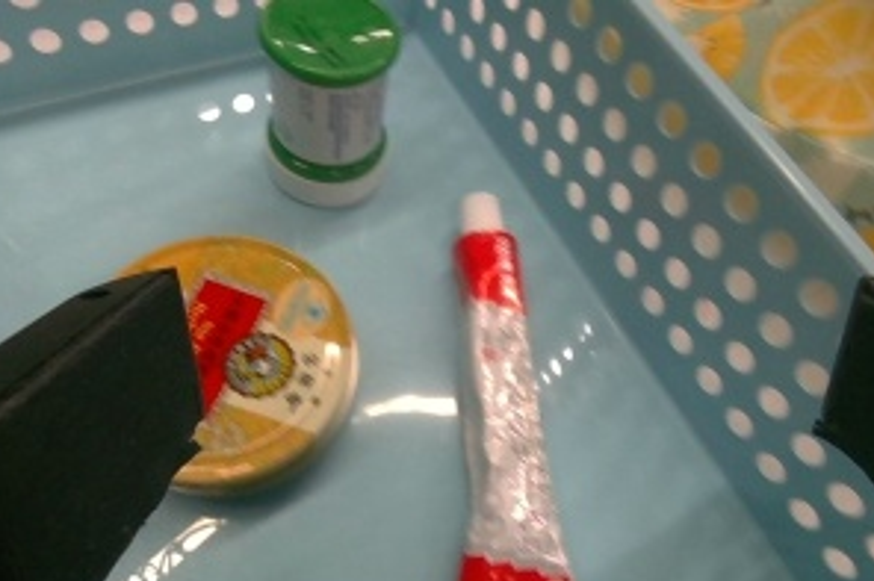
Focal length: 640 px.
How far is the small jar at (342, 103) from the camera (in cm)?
18.3
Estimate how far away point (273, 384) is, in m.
0.16
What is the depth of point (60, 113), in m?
0.22
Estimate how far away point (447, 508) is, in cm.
18.1
